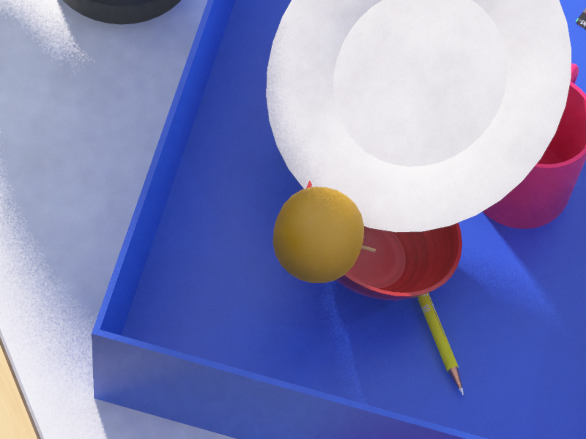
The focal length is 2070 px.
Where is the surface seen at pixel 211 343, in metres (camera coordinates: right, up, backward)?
(-0.061, -0.092, -1.542)

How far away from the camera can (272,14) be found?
167.5 cm

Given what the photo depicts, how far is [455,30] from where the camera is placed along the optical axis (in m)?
1.52

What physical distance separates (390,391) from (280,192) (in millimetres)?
183

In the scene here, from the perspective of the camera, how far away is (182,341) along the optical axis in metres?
1.54

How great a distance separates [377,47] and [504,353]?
0.25m

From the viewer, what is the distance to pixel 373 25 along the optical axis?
5.062 feet

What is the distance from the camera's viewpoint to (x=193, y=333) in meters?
1.54

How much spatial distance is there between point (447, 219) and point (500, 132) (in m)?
0.07

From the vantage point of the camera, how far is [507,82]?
1.49 meters

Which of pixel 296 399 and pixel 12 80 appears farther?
pixel 12 80

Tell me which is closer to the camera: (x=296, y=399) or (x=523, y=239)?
(x=296, y=399)

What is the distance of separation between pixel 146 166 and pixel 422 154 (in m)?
0.23

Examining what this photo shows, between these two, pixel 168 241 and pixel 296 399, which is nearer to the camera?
pixel 296 399

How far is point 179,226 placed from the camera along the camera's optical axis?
1.58 metres

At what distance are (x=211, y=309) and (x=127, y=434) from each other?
0.382 ft

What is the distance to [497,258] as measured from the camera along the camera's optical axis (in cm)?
159.1

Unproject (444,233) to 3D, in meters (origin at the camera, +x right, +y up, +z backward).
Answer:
(0.115, -0.010, -1.565)

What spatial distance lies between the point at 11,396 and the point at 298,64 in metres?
0.85

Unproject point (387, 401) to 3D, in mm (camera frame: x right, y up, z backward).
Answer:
(70, -135, -1532)

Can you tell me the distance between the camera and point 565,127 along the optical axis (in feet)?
5.22
